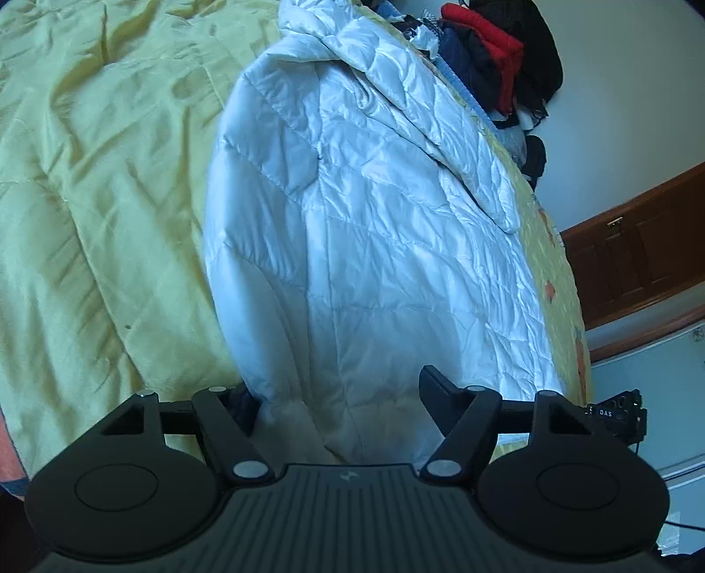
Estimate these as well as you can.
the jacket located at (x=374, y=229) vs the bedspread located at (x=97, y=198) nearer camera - the bedspread
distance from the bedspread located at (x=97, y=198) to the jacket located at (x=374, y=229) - 7 in
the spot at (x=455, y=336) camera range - 10 in
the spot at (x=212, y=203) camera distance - 5 in
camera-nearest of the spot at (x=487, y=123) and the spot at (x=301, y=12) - the spot at (x=301, y=12)
